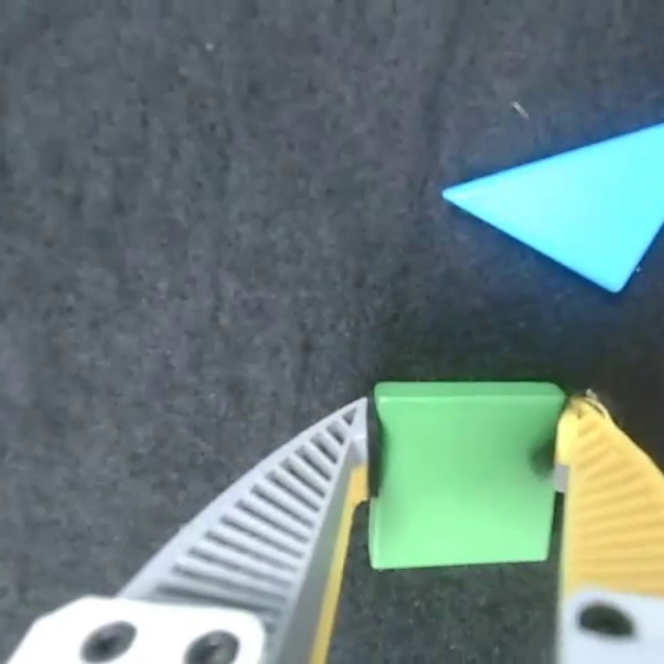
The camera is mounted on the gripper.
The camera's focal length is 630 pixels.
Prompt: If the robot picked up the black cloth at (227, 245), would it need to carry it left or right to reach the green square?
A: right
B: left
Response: A

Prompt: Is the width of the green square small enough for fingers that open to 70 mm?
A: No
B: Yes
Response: B

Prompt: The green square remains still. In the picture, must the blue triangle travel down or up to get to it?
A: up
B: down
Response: B

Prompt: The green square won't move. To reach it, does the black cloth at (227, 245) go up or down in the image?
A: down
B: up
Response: A

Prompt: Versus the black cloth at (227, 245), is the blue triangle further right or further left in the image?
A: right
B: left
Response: A

